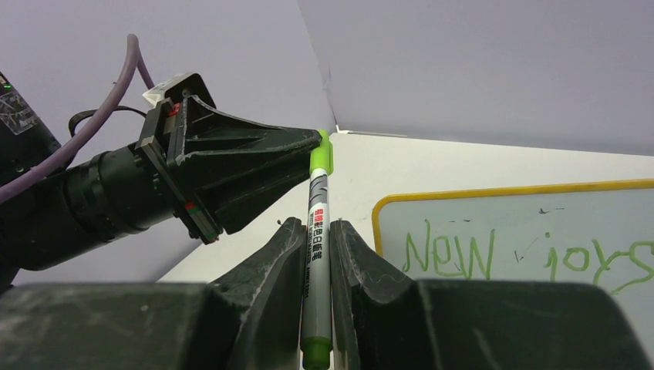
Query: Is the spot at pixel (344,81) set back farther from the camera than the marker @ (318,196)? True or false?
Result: true
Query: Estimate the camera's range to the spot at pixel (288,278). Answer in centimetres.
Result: 8.2 cm
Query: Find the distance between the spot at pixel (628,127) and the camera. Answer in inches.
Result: 21.3 in
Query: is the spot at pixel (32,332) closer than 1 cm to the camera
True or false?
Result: false
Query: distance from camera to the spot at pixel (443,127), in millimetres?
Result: 760 mm
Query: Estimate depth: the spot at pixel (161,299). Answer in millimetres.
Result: 31 mm
